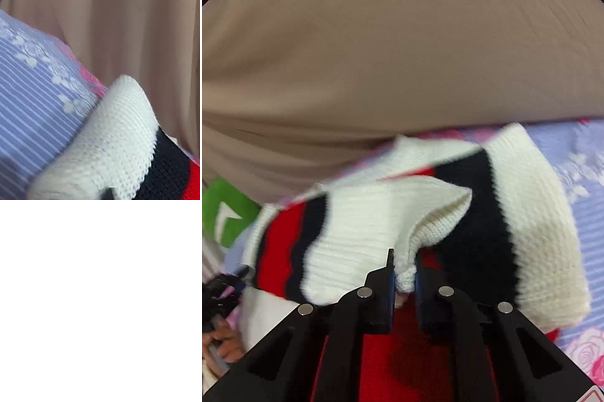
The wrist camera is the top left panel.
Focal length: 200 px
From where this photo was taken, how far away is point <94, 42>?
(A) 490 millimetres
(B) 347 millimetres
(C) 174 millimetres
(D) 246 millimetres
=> B
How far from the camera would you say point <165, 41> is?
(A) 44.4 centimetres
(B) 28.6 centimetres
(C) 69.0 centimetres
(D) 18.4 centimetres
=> B
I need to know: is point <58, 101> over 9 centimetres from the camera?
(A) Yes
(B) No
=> A
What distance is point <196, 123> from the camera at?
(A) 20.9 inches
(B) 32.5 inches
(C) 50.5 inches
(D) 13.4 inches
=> D
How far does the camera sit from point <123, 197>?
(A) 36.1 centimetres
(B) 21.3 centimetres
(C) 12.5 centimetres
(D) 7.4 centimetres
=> C
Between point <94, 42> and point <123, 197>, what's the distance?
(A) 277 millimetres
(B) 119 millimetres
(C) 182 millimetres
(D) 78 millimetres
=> A
